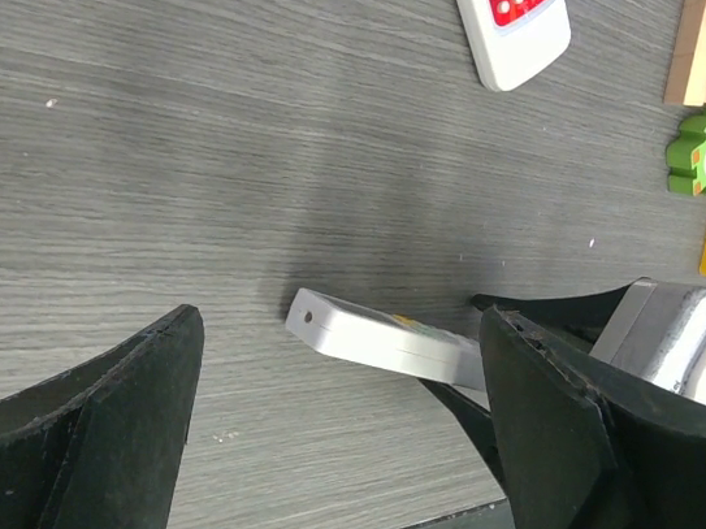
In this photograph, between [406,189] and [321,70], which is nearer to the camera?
[321,70]

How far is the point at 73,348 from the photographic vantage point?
21.0 centimetres

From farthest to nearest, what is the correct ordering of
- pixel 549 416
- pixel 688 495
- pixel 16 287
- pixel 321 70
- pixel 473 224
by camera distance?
1. pixel 473 224
2. pixel 321 70
3. pixel 16 287
4. pixel 549 416
5. pixel 688 495

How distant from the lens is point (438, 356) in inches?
10.37

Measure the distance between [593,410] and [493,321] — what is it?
54mm

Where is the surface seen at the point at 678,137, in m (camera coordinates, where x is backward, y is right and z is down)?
(-0.378, 0.224, -0.088)

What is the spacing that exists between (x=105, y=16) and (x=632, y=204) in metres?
0.334

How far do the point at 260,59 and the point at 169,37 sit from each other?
34 millimetres

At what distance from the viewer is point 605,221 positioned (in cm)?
36.4

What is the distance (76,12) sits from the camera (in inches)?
6.97

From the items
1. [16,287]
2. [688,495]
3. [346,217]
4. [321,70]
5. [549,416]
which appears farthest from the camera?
[346,217]

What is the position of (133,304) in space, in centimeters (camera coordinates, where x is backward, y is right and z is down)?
(-21.7, -8.4, 1.5)

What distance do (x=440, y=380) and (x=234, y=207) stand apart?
0.414ft

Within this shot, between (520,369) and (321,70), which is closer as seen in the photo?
(520,369)

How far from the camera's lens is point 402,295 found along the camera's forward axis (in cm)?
28.9

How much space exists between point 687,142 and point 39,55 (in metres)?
0.378

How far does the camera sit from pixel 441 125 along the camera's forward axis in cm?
26.8

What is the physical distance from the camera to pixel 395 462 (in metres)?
0.326

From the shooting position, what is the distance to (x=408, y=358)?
258 millimetres

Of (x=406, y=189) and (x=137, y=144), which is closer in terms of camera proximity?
(x=137, y=144)

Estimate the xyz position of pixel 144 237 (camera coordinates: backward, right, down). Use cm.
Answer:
(-21.1, -7.8, -1.0)

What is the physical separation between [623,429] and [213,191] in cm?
17.7

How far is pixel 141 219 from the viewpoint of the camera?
0.683ft
